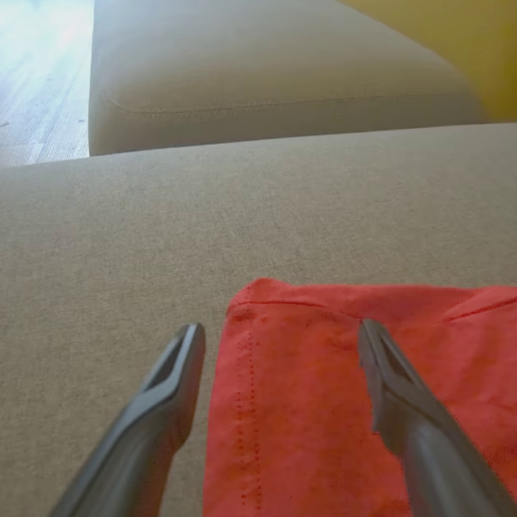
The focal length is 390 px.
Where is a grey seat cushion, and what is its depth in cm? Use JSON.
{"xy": [224, 69], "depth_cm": 50.9}
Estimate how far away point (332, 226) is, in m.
0.225
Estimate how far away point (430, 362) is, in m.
0.153
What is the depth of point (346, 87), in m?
0.541
